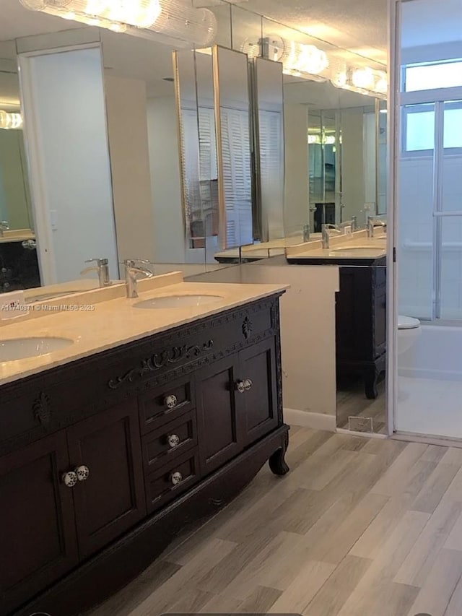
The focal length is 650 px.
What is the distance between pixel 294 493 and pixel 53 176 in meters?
1.59

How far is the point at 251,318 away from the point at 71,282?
70 centimetres

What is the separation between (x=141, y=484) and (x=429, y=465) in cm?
148

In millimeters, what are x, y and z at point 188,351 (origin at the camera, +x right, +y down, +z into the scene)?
(-146, 147, 2217)

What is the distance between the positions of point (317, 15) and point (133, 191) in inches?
49.4

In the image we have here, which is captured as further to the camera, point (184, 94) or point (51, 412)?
point (184, 94)

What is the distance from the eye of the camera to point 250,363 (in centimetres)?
261

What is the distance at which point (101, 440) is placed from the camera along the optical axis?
1.88 metres

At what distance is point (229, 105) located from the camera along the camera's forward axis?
10.3 feet

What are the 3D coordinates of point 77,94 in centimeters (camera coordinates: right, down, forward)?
(-58, -81, 247)

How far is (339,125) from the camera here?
3.27 m

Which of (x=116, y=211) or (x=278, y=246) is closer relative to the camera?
(x=116, y=211)

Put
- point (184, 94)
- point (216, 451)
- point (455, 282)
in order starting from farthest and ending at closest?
point (455, 282), point (184, 94), point (216, 451)

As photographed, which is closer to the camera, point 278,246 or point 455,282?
point 278,246

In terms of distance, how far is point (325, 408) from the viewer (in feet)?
11.2

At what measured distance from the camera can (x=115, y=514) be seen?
1.95 m

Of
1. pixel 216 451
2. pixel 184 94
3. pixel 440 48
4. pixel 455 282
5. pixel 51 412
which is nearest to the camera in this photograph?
pixel 51 412

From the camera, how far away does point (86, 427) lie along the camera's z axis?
182 centimetres

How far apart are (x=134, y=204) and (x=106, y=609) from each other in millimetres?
1604

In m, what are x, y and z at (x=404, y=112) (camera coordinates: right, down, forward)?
(1.05, -1.18, 3.96)

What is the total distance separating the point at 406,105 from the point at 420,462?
2.06 meters

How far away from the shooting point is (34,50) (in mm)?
2240

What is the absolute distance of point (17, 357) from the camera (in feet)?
6.53
